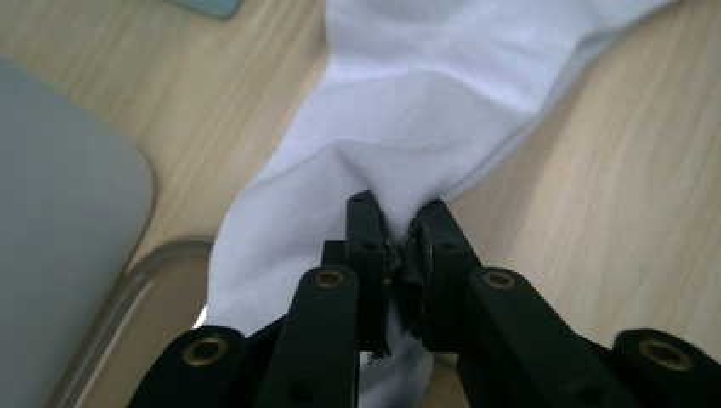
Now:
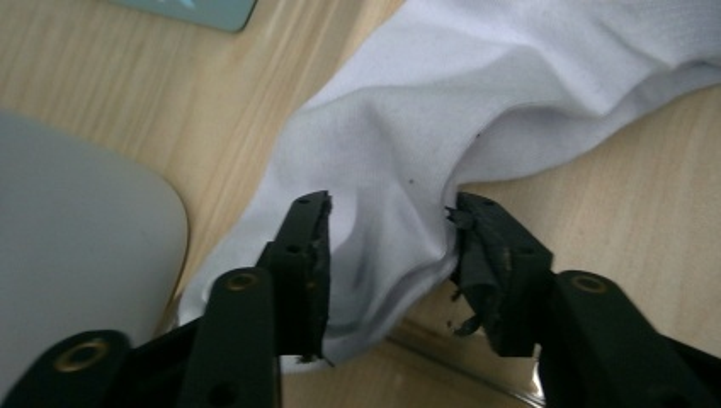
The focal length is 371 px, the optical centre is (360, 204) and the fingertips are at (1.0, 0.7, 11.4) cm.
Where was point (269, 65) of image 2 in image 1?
[252, 52]
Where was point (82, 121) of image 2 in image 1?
[60, 80]
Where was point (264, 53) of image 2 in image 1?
[248, 41]
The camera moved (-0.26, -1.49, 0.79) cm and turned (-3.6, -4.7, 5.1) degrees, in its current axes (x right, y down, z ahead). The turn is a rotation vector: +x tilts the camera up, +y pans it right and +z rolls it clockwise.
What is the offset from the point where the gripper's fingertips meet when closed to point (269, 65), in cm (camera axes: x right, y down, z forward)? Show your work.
Match in image 1: (252, 52)
Lens distortion: small
With the camera's turn undone = (252, 52) rotated by (3.6, 4.7, -5.1) degrees = (268, 37)
Disparity in y = 37 - 65 = -28 px
Pixels from centre = 37 - 204 = -167 px
Depth = (focal length · move down - pixels from centre · move ahead) / disparity = (371 · (-1.49) - (-167) · 0.79) / (-28) = (-552.79 - (-131.93)) / (-28) = -420.86 / (-28) = 15.0 cm
Right of the camera = (x - centre x) · depth / focal length = (269 - 360) · 15.0 / 371 = -3.7 cm
Down from the camera = (y - centre y) · depth / focal length = (65 - 204) · 15.0 / 371 = -5.6 cm
Offset = (right, down, depth) - fingertips = (-3.7, -5.6, 15.0) - (1.0, 0.7, 11.4) = (-4.7, -6.3, 3.6) cm
Between the fingers? no
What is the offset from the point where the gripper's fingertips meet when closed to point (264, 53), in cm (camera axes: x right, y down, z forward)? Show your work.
Match in image 1: (248, 41)
Lens distortion: small
With the camera's turn undone = (248, 41) rotated by (3.6, 4.7, -5.1) degrees = (263, 26)
Disparity in y = 26 - 53 = -27 px
Pixels from centre = 26 - 204 = -178 px
Depth = (focal length · move down - pixels from centre · move ahead) / disparity = (371 · (-1.49) - (-178) · 0.79) / (-27) = (-552.79 - (-140.62)) / (-27) = -412.17 / (-27) = 15.3 cm
Right of the camera = (x - centre x) · depth / focal length = (264 - 360) · 15.3 / 371 = -4.0 cm
Down from the camera = (y - centre y) · depth / focal length = (53 - 204) · 15.3 / 371 = -6.2 cm
Offset = (right, down, depth) - fingertips = (-4.0, -6.2, 15.3) - (1.0, 0.7, 11.4) = (-5.0, -6.9, 3.9) cm
Between the fingers? no
